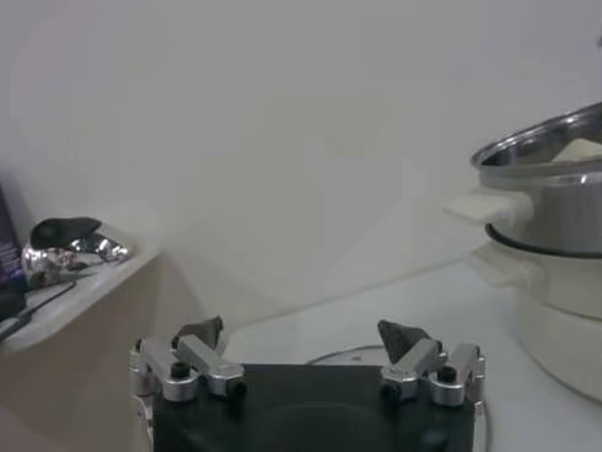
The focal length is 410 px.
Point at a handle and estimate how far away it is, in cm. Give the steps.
Position in the image: (485, 206)
Opposite edges: (447, 204), (532, 207)
Apparent size = sqrt((532 - 447)^2 + (207 - 204)^2) = 85 px
Real size: about 7.3 cm
Distance = focal length * real size / apparent size = 410 * 7.3 / 85 = 35.2 cm
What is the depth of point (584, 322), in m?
0.312
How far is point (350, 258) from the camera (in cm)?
74.0
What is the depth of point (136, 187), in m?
0.740
